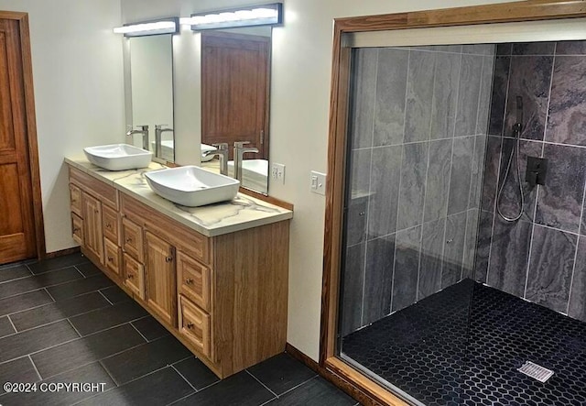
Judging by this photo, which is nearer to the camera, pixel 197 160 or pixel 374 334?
pixel 374 334

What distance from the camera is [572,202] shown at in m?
3.41

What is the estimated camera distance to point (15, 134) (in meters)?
4.07

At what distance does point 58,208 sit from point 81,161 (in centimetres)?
52

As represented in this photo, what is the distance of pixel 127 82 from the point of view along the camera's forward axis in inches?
175

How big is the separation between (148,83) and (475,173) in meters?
2.63

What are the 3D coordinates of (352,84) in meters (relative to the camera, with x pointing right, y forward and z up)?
(0.29, 2.50, 0.58)

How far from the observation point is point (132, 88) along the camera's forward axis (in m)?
4.40

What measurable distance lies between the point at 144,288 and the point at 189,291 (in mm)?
652

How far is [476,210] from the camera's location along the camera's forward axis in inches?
149

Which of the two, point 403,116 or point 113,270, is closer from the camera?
point 403,116

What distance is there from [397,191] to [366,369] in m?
1.08

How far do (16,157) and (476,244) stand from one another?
3.69 metres

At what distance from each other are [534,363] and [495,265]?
3.41 ft

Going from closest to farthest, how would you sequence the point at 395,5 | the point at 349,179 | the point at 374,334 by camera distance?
the point at 395,5
the point at 349,179
the point at 374,334

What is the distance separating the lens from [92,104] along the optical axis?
14.3 ft

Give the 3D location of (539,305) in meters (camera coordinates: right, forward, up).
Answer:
(1.76, 3.64, -0.73)

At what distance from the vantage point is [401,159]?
310 centimetres

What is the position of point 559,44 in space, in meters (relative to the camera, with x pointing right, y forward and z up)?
(1.75, 3.35, 1.04)

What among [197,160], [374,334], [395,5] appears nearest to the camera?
[395,5]

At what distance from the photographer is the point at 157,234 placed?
3.05 m

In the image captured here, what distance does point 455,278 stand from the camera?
142 inches

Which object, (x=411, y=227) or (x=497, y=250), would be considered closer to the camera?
(x=411, y=227)
